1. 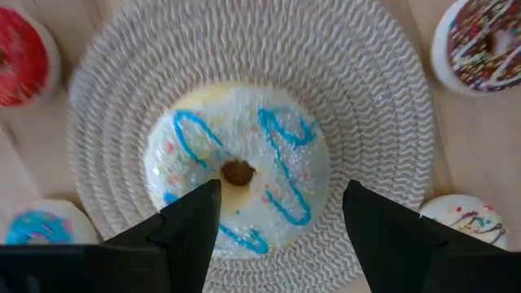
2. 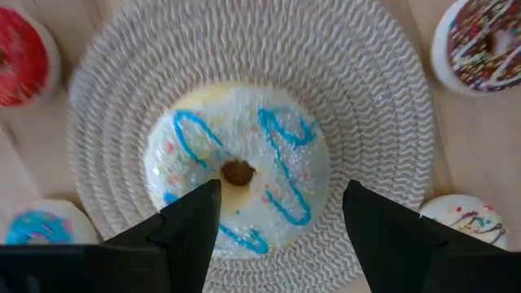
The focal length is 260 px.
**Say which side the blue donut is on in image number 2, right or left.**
left

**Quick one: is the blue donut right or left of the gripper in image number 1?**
left

